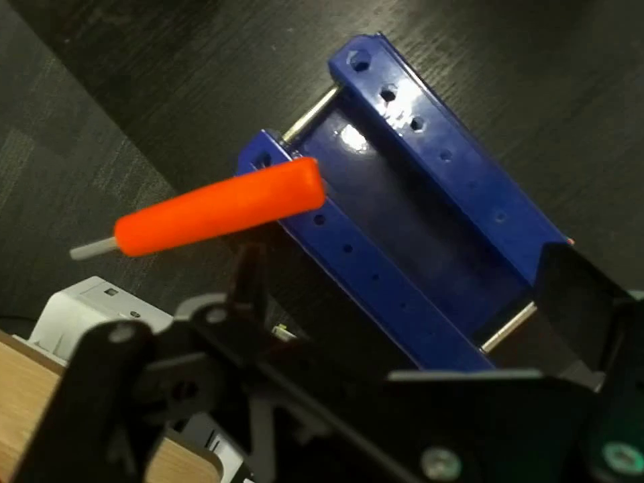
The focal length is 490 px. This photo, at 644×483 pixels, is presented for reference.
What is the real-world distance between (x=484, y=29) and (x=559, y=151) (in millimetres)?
106

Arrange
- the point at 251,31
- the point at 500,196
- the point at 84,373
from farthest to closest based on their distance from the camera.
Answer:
the point at 251,31, the point at 500,196, the point at 84,373

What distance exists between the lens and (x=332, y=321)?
0.397m

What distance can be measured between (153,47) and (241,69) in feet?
0.230

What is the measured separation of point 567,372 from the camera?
1.222 feet

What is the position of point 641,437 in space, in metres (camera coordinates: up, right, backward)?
(-0.028, 0.045, -0.069)

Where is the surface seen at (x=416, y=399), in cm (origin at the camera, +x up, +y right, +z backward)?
(-2.7, 1.6, -8.4)

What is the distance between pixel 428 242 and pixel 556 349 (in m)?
0.129

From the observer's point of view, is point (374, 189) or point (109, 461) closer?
point (109, 461)

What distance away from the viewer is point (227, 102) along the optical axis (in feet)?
1.218

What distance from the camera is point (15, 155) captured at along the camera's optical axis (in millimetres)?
1299

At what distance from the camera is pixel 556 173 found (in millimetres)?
369

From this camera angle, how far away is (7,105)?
128.6 cm

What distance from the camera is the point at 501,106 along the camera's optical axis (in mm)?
365

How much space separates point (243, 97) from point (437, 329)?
0.218 m

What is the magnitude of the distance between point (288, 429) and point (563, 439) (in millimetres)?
51

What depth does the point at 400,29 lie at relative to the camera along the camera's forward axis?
362mm

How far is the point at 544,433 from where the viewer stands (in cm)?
8.1

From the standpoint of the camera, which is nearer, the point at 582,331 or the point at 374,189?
the point at 582,331

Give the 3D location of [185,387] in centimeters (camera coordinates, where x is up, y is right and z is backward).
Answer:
(-3.3, -3.1, -11.3)

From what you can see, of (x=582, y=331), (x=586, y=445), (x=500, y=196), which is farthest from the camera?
(x=500, y=196)

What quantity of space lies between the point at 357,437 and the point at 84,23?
1.363 feet

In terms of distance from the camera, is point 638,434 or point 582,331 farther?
point 582,331
